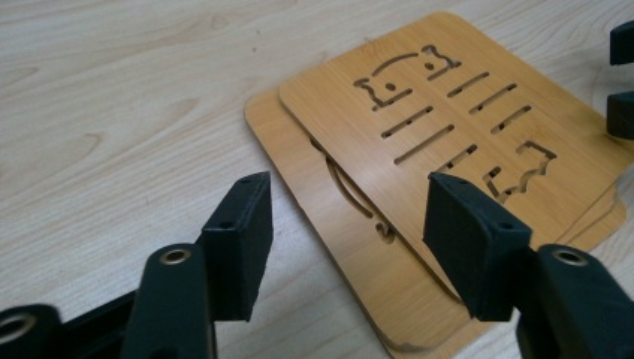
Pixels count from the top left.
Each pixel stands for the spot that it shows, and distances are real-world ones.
The spot at pixel (x=495, y=289) and the spot at pixel (x=183, y=235) sit about 12 cm from each other.
The spot at pixel (x=27, y=207) and the spot at pixel (x=618, y=141) sit about 29 cm from each other.
The spot at pixel (x=8, y=235) and the spot at pixel (x=449, y=162) sit about 19 cm from each other.
From the lens, the spot at pixel (x=8, y=235) is about 13 cm away.
The estimated depth of the spot at pixel (x=160, y=216) from the camera is 14 cm.
